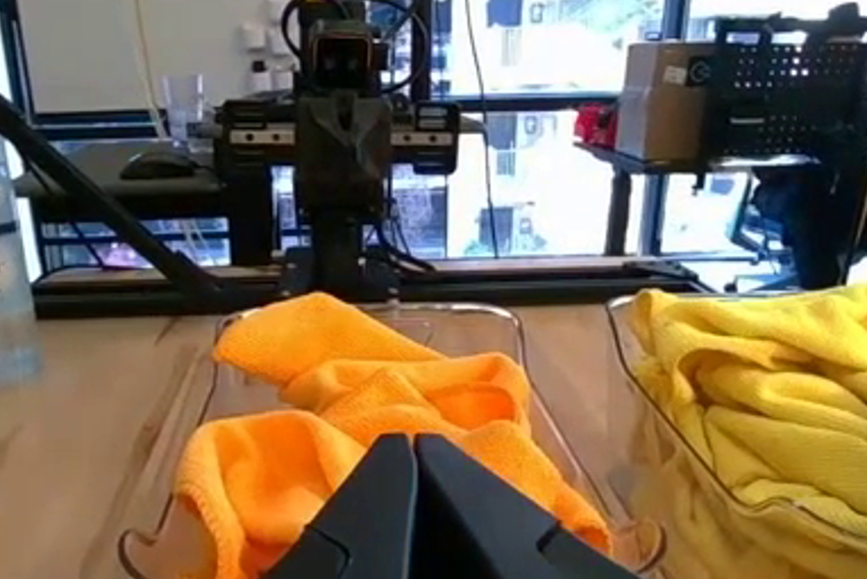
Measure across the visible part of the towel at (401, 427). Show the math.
Actual size ≈ 15.6 cm
Edge pixels: (185, 451), (530, 414)
Size in pixels = √((530 - 185)² + (451 - 414)²) = 347 px
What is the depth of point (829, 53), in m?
1.818
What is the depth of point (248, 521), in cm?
27.6
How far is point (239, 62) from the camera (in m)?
2.662
